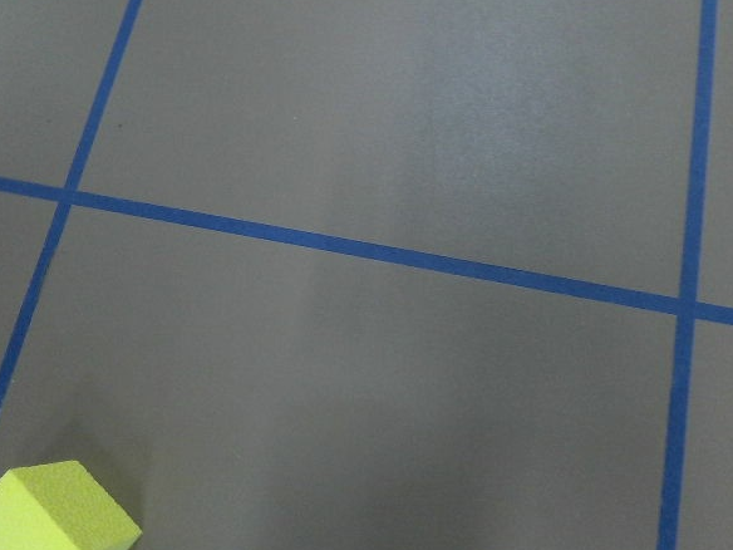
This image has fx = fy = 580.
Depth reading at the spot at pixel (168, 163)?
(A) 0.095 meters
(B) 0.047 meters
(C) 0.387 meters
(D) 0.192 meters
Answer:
C
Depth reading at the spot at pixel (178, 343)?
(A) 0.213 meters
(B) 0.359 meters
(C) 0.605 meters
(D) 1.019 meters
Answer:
B
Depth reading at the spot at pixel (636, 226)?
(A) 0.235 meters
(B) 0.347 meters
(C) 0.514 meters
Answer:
B
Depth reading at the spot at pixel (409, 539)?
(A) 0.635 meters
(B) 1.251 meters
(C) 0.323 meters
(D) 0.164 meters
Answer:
C
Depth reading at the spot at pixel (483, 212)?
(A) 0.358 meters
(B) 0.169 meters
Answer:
A
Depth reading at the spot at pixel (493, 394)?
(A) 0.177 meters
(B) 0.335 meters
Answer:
B
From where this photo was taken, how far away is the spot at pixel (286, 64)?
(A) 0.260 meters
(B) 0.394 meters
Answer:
B
